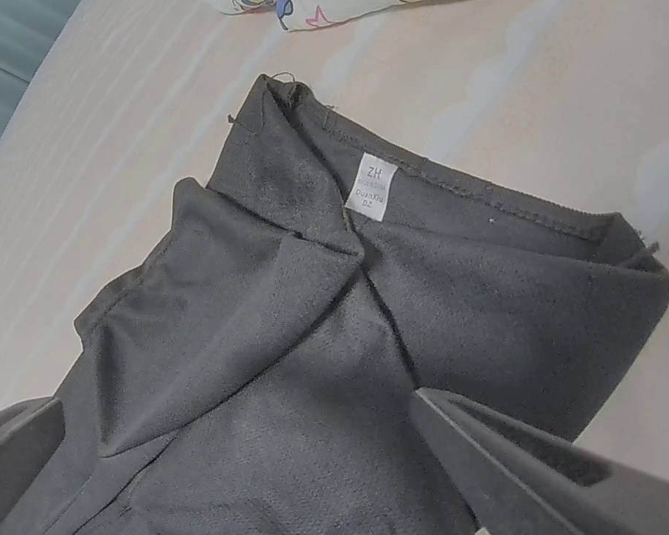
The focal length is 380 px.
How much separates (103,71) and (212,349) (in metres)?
0.466

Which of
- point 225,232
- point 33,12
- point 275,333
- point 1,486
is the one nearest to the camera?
point 1,486

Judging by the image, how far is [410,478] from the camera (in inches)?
4.55

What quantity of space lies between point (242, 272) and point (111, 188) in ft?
0.682

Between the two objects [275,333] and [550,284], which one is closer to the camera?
[550,284]

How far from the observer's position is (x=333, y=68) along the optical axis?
0.191 metres

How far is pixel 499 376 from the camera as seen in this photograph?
116 millimetres

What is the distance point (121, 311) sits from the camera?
19.7 cm

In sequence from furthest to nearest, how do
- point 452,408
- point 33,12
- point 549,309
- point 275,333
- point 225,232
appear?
1. point 33,12
2. point 225,232
3. point 275,333
4. point 549,309
5. point 452,408

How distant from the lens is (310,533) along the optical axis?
0.126 meters

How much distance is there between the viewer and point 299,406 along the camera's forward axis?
141 mm

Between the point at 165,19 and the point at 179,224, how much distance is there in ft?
0.988

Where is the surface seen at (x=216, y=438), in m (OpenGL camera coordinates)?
(-0.048, -0.076, -0.158)

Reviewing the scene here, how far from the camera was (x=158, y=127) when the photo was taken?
0.276m

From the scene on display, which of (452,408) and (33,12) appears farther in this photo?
(33,12)

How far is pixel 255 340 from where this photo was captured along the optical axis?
0.497 ft

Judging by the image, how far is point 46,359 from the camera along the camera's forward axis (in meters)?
0.284

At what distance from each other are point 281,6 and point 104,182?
22.8 cm

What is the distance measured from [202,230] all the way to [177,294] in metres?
0.036

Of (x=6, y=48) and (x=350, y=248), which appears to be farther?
(x=6, y=48)

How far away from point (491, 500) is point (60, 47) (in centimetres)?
116.7

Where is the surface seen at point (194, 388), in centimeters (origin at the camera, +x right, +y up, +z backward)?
(-6.0, -5.6, -16.1)

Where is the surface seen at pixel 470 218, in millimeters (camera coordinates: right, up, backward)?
(49, 16, -138)
